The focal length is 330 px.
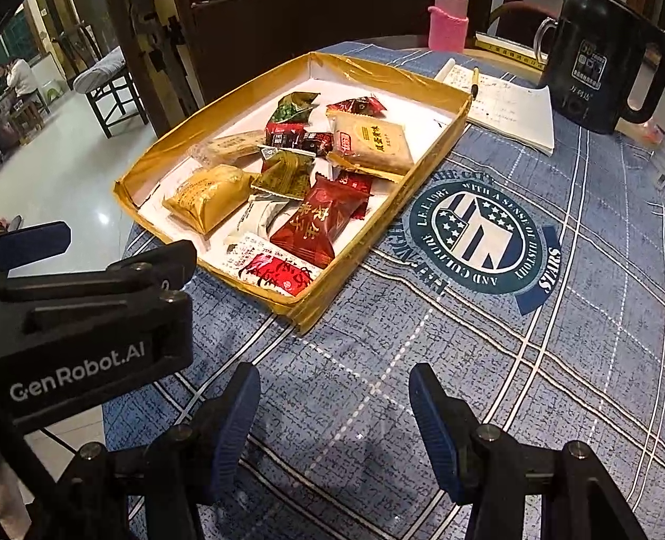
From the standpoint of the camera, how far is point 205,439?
0.074m

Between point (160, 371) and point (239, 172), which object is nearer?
point (160, 371)

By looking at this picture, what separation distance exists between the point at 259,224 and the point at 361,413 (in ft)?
0.476

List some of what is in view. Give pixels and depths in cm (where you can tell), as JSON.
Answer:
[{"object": "tan cracker pack", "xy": [374, 142], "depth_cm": 26.1}, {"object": "black electric kettle", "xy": [601, 60]}, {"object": "gold packet", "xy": [206, 197], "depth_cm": 22.8}, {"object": "red packet", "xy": [320, 226], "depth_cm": 21.4}, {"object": "pen", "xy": [475, 82], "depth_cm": 38.7}, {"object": "pink-sleeved bottle", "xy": [448, 18], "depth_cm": 46.8}]

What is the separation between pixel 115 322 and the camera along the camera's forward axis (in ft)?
0.197

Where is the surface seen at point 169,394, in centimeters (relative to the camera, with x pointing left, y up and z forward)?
(10.7, -8.0, 18.2)

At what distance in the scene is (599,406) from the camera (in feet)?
0.522

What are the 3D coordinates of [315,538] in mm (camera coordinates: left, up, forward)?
(10, -148, 135)

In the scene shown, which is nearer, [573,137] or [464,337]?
[464,337]

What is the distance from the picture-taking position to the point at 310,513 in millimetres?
144

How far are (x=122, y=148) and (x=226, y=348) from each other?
223.6cm

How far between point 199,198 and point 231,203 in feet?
0.095

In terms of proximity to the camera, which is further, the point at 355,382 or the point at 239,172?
the point at 239,172

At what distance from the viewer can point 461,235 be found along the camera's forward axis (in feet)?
0.798

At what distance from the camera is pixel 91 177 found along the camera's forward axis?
1.627 meters

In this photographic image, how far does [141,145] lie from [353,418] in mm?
2170

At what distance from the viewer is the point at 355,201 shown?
0.234 m

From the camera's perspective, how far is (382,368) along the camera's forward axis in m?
0.189
